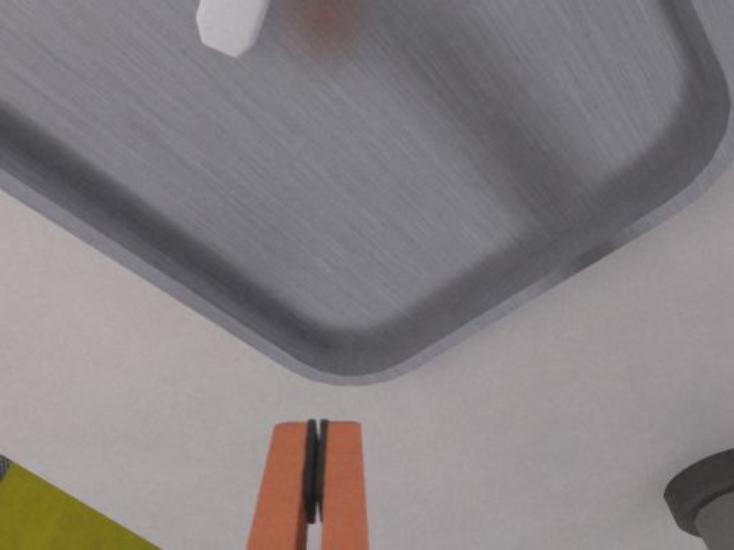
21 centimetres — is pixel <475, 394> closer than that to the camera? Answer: no
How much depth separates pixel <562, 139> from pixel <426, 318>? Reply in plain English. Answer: From the viewpoint, pixel <426, 318> is farther than pixel <562, 139> by approximately 5.5 centimetres.
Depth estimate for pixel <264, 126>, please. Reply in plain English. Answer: The scene depth at pixel <264, 126> is 18.7 centimetres.
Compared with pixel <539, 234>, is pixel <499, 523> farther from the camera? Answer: yes
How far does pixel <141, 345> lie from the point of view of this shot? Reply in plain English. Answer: Looking through the camera, pixel <141, 345> is about 25.8 centimetres away.
